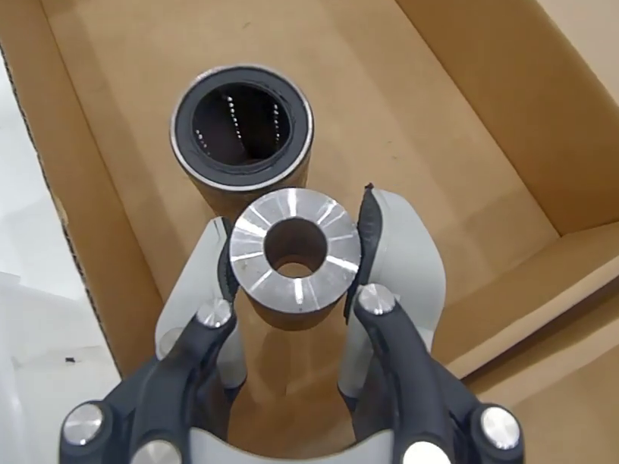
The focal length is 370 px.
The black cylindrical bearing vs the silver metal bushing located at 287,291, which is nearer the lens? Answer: The silver metal bushing
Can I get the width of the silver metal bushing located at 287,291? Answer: Approx. 3.8 cm
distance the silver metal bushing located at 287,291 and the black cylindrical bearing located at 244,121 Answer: Approx. 7.2 cm
